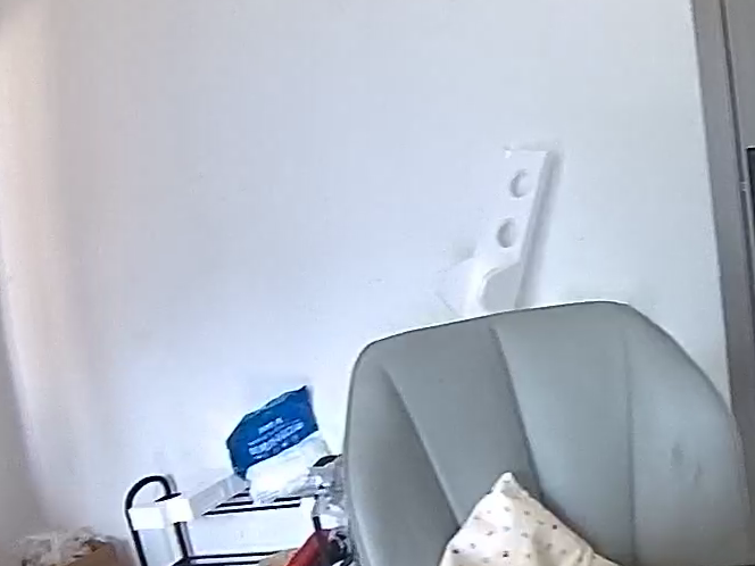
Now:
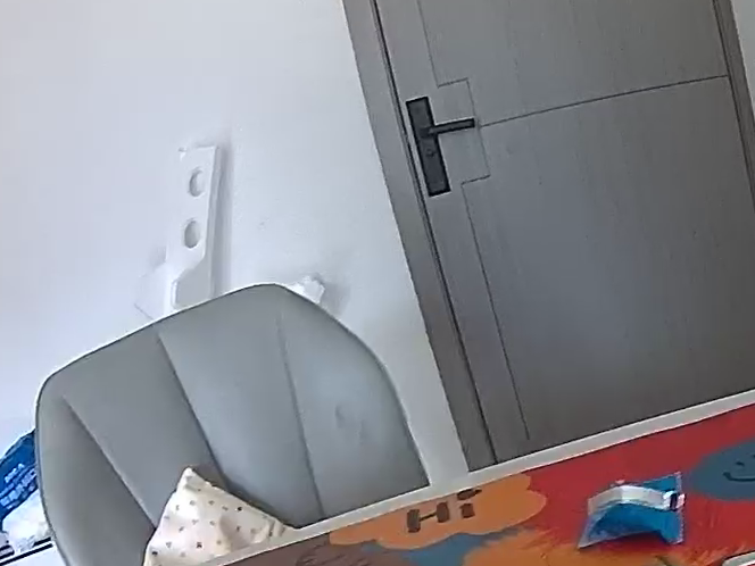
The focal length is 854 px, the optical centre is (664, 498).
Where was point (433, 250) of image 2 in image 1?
[751, 304]
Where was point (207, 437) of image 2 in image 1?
[530, 444]
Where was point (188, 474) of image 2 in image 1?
[506, 478]
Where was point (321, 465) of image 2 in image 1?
[645, 499]
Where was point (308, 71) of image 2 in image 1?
[650, 97]
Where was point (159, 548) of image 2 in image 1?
[462, 548]
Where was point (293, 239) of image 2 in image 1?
[608, 263]
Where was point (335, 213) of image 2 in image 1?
[657, 245]
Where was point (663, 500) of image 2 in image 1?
out of view
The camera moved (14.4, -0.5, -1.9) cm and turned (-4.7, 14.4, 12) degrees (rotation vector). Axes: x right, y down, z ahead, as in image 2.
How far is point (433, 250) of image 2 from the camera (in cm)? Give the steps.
Match in image 1: (751, 304)
Lens distortion: too large to triangulate
Estimated depth ≈ 185.1 cm
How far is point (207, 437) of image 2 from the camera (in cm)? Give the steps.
Match in image 1: (530, 444)
Lens distortion: too large to triangulate
Estimated depth ≈ 94.3 cm
